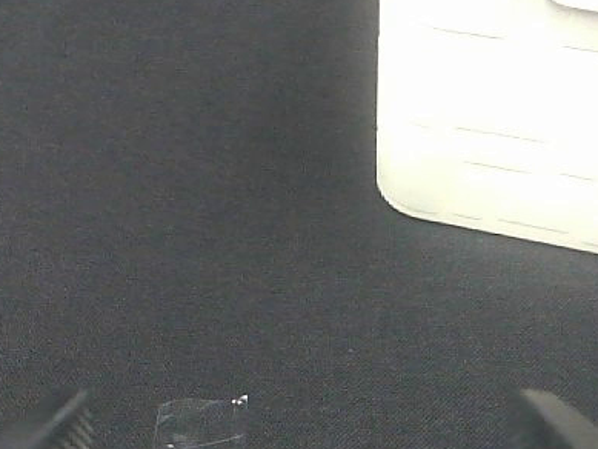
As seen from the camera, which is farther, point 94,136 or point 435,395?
point 94,136

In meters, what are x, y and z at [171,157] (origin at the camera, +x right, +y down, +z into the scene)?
(-0.078, -0.041, 0.470)

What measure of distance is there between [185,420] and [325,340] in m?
0.08

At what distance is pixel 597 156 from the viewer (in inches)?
14.64

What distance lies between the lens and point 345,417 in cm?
36.3

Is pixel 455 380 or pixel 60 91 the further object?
pixel 60 91

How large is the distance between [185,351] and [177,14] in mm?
279

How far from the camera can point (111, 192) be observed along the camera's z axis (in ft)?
1.48

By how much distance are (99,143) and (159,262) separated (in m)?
0.10

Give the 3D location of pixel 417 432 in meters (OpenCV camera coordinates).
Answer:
(0.056, 0.098, 0.359)

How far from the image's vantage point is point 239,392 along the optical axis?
1.219 feet

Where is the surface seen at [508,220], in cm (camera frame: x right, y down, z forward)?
(11.5, -0.2, 42.4)

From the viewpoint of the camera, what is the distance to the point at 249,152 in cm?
47.4

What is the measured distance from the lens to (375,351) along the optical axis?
0.39 m

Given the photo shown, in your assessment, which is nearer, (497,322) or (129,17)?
(497,322)

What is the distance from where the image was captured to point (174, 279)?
414 millimetres

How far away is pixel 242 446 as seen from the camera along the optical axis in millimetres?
354

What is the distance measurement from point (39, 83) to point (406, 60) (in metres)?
0.27

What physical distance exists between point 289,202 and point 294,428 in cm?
14.1

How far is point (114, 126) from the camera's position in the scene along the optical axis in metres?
0.49

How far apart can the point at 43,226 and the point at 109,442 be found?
0.14m
